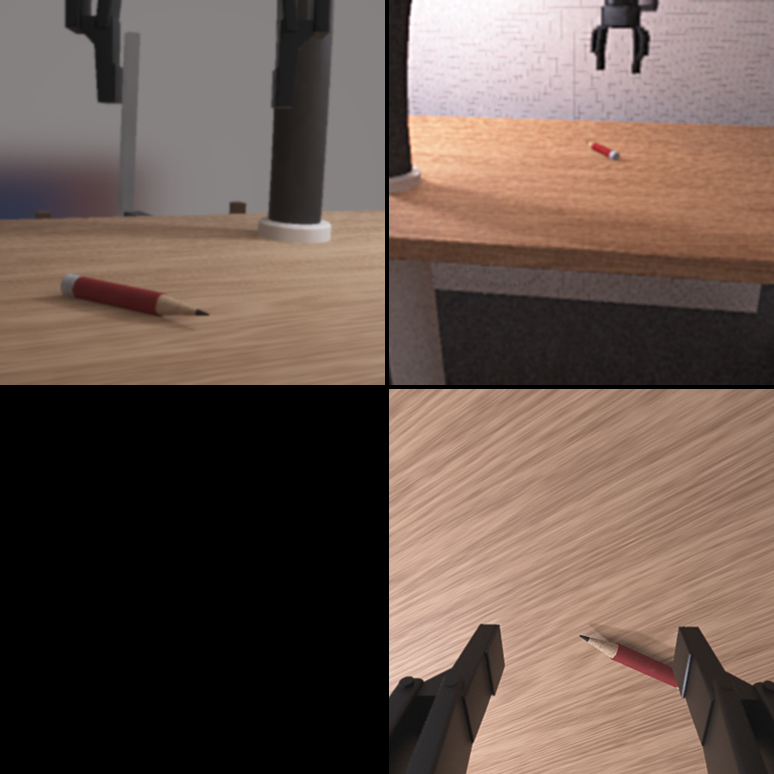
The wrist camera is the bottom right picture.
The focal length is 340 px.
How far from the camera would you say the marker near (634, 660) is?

322mm

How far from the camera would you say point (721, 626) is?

318mm

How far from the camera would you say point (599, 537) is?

285mm

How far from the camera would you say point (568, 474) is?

263mm

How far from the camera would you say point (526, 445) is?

255mm

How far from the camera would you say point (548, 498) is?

272mm

